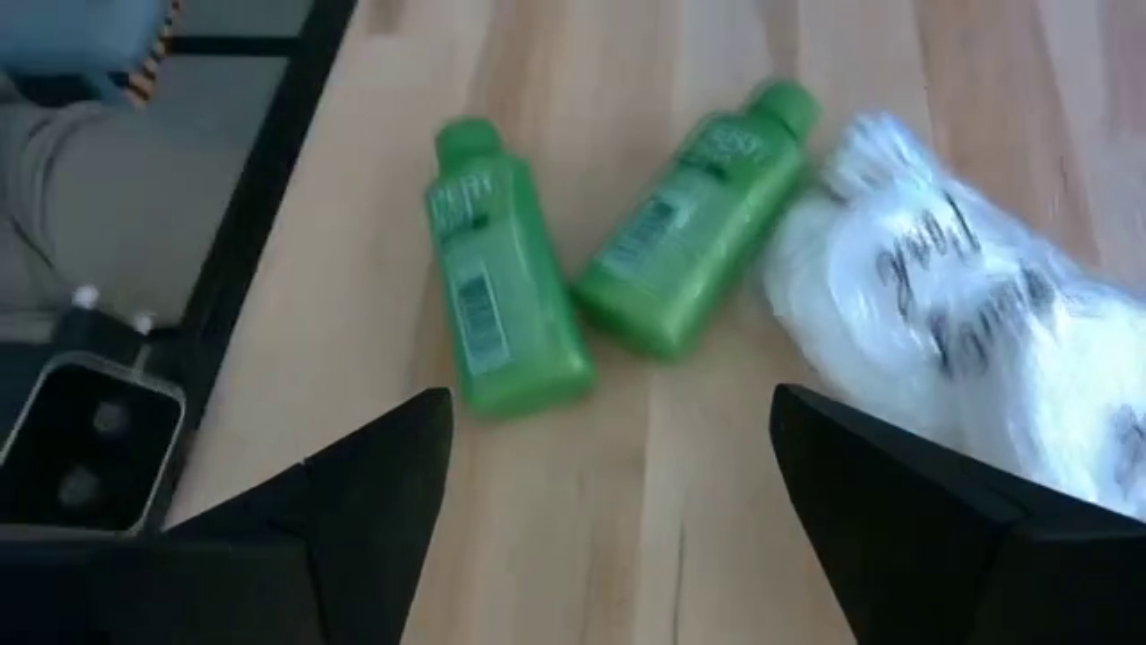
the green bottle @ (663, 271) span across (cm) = 3.4
